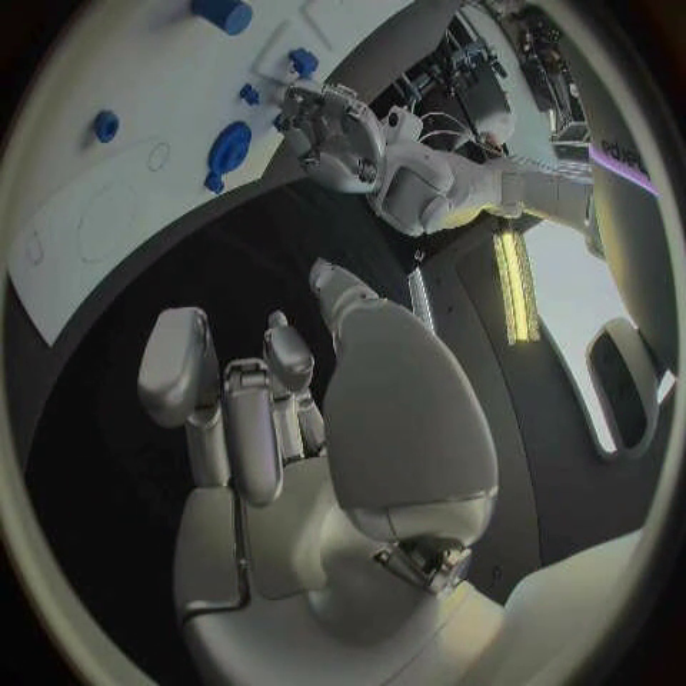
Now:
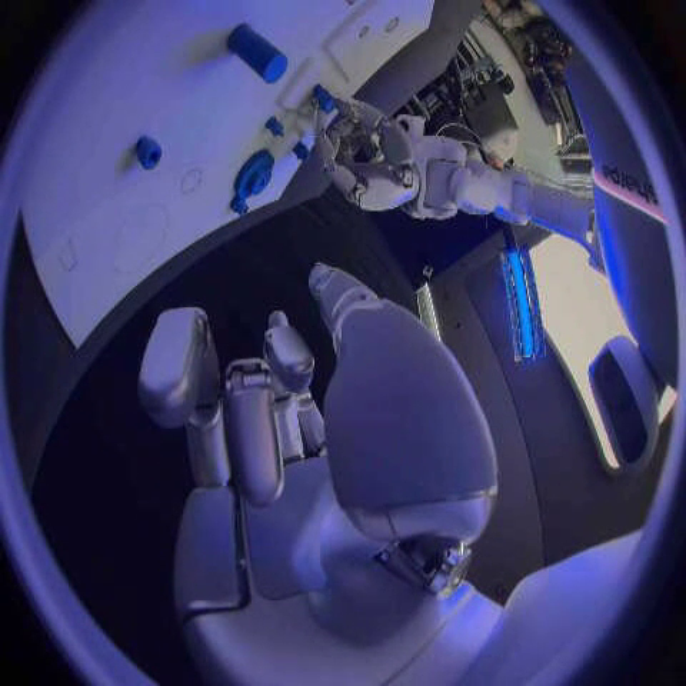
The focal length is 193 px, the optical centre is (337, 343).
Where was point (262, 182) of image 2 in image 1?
[238, 157]
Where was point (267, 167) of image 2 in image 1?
[244, 141]
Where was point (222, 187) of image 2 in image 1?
[194, 163]
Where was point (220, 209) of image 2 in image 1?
[194, 187]
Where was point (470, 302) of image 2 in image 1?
[462, 286]
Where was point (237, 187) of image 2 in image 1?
[212, 163]
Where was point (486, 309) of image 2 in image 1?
[478, 293]
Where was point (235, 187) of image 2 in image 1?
[209, 163]
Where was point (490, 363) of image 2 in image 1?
[483, 347]
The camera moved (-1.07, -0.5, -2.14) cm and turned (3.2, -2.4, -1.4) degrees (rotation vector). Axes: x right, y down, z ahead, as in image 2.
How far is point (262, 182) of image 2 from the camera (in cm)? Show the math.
Same point in image 1: (238, 157)
Lens distortion: too large to triangulate
Depth by eye ~ 21.6 cm
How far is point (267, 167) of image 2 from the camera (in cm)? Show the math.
Same point in image 1: (244, 141)
Lens distortion: too large to triangulate
Depth by eye ~ 20.8 cm
